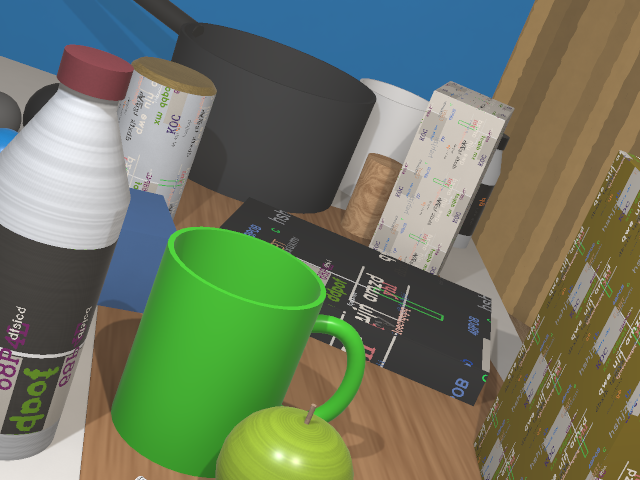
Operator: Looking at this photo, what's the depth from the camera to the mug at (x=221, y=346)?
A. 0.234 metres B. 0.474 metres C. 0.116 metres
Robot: B.
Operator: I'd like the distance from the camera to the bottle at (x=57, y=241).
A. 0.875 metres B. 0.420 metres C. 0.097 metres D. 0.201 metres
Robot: B.
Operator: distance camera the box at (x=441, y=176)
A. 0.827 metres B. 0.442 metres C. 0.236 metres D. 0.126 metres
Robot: A.
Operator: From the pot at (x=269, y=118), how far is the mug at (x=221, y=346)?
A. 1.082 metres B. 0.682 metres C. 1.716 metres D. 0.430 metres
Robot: D.
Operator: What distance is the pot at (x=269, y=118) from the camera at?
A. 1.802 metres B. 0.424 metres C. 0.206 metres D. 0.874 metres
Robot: D.
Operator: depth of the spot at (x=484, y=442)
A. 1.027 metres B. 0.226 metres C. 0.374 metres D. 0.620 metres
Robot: D.
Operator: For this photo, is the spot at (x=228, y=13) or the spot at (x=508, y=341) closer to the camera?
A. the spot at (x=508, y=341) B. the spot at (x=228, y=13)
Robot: A.
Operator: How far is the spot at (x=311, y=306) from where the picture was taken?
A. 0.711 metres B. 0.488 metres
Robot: B.
